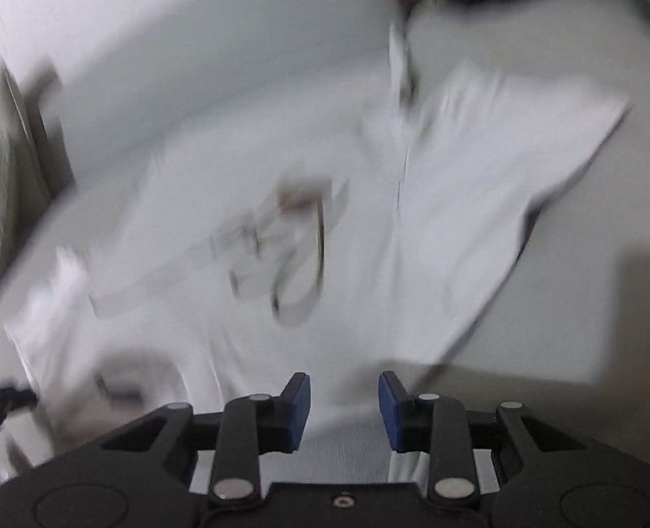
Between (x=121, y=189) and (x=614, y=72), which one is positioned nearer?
(x=614, y=72)

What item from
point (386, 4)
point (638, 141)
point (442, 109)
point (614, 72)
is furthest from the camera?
point (386, 4)

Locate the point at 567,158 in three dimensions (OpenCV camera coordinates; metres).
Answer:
(0.142, -0.067, 0.188)

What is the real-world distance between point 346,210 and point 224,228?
0.118 meters

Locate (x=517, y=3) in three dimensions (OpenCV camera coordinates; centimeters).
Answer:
(22.2, -32.4, 33.9)

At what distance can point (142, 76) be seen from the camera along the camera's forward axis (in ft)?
2.094

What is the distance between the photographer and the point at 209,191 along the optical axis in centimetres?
40.7

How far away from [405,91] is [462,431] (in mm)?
381

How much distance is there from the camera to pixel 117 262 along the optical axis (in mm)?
387

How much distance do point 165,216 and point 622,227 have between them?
0.423 metres

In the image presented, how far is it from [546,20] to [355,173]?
0.884 ft

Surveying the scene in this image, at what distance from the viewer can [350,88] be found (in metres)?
0.478

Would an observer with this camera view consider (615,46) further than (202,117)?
No

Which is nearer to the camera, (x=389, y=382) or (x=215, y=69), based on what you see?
(x=389, y=382)

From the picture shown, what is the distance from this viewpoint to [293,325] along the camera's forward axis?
0.233 metres

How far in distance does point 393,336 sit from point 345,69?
491 mm

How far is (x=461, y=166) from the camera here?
0.808 ft

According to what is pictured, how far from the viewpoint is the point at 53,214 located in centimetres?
69.3

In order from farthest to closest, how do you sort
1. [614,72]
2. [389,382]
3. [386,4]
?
[386,4], [614,72], [389,382]

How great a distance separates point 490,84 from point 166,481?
1.118ft

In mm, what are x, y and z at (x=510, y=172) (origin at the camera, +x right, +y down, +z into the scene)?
(114, -59, 212)

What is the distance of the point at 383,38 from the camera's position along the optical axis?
20.71 inches

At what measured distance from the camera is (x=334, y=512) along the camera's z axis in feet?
0.173
